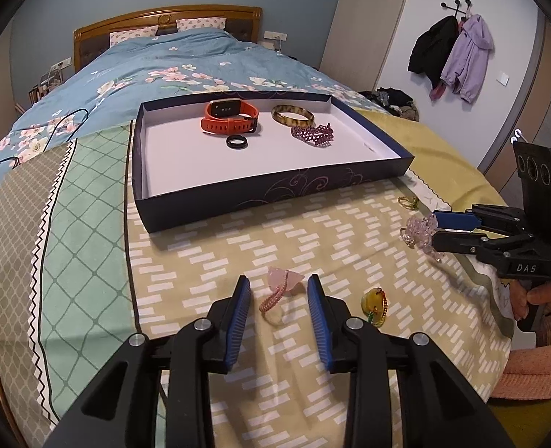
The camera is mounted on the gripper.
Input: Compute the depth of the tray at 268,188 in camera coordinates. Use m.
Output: ~0.163 meters
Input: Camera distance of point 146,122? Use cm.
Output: ~22.8 centimeters
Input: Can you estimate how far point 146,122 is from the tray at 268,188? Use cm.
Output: ~19.9 centimeters
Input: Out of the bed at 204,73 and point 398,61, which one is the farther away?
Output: Point 398,61
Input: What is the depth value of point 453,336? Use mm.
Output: ~122 millimeters
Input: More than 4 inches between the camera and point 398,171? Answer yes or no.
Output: Yes
